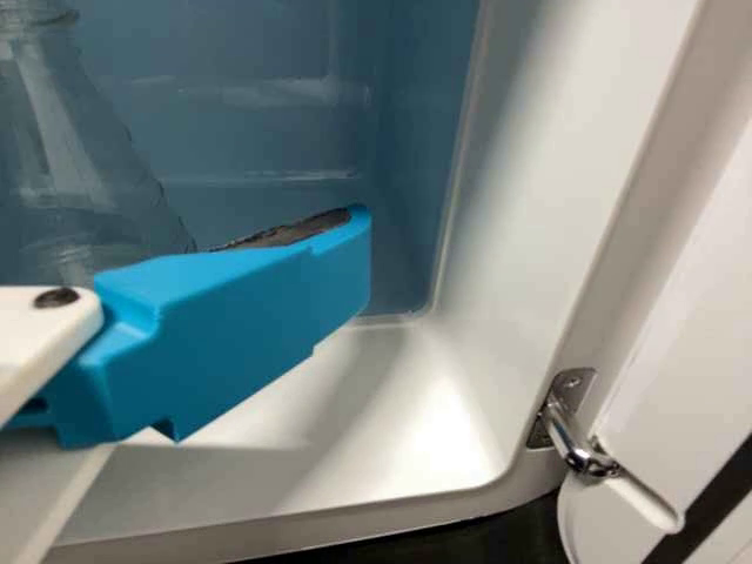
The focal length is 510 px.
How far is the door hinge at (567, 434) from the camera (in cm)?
13.0
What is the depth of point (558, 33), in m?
0.117
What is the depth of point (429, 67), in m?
0.198
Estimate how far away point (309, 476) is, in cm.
16.2
